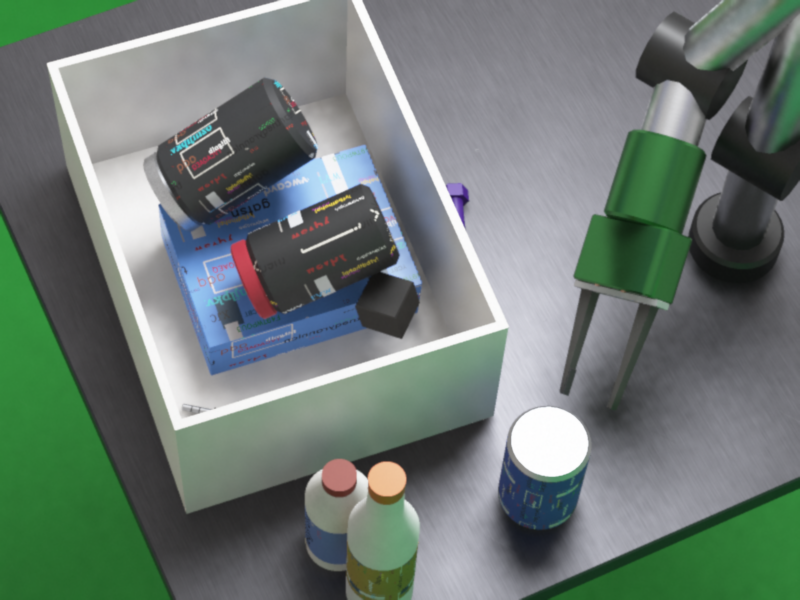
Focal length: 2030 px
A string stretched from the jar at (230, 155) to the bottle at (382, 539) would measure 0.39 m.
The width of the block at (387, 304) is 0.05 m.
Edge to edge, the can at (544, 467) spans 0.07 m.
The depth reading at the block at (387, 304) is 1.83 m.
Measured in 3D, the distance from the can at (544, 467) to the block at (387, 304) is 0.21 m.
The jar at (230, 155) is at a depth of 1.82 m.
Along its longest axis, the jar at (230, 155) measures 0.15 m.
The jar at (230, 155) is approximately 0.09 m in width.
